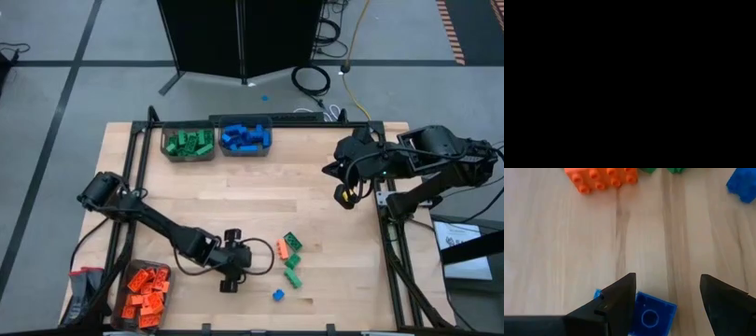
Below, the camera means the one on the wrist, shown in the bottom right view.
<question>What horizontal-and-vertical displacement aligns the gripper with the blue block near (652, 325) in cm? Just the number. Use signs: + is right and up.</question>
<answer>-1.1, -3.4</answer>
<question>So how far away from us is the blue block near (652, 325) in this picture in cm? Just the number.</question>
<answer>12.1</answer>
